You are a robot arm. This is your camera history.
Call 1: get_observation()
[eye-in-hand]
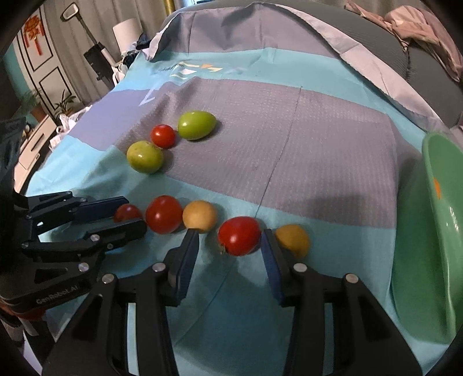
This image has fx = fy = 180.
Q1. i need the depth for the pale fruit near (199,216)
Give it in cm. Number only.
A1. 12.4

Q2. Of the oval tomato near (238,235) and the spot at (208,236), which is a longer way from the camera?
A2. spot at (208,236)

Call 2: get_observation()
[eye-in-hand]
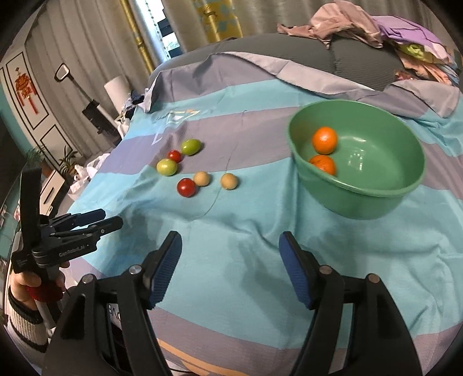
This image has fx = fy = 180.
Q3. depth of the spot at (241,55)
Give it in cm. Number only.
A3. 45.2

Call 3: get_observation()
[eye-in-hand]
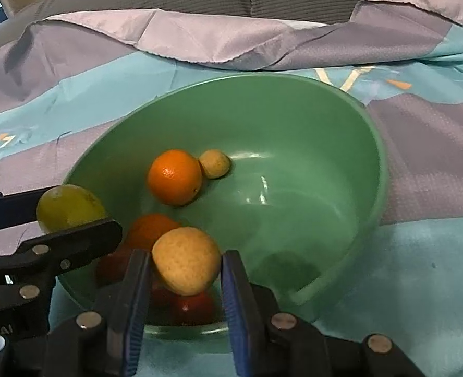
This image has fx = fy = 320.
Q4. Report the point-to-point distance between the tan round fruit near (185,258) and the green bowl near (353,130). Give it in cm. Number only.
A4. 13.2

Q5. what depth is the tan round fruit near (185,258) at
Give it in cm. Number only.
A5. 11.1

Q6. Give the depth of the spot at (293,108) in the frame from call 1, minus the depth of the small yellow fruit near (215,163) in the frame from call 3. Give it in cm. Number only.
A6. -7.7

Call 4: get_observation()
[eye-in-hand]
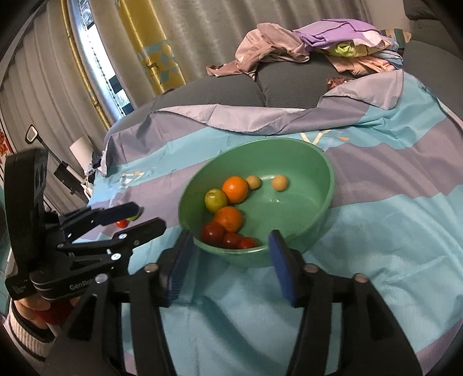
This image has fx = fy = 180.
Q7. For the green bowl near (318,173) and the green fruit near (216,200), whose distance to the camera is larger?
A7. green fruit

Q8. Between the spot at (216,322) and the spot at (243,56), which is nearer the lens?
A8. spot at (216,322)

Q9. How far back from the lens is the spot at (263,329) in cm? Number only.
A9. 14.2

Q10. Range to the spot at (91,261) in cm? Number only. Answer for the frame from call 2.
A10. 23.5

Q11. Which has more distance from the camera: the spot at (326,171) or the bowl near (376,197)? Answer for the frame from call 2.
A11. spot at (326,171)

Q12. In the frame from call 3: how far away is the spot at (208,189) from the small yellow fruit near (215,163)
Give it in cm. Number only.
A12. 2.3

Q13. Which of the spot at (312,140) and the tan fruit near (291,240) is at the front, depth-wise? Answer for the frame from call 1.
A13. tan fruit near (291,240)

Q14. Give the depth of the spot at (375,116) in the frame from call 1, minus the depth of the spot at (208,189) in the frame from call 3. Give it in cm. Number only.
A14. -11.5

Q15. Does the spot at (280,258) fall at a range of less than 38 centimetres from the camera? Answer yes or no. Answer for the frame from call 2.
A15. yes

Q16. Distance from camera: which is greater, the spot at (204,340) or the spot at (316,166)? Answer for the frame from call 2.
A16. spot at (316,166)

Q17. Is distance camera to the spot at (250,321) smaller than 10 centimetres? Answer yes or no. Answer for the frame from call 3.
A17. yes

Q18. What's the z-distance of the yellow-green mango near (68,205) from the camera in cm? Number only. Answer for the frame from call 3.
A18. 14.6

